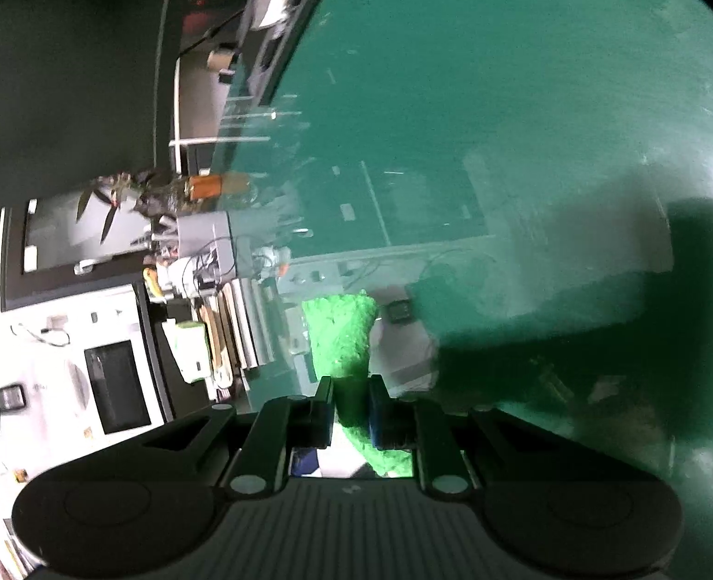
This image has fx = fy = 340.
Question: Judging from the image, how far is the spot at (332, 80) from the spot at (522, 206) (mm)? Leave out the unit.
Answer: 173

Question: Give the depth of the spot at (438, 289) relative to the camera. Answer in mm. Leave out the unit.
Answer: 170

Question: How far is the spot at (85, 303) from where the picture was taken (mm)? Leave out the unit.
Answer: 823

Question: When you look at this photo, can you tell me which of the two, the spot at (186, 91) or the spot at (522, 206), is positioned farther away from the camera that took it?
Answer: spot at (186, 91)

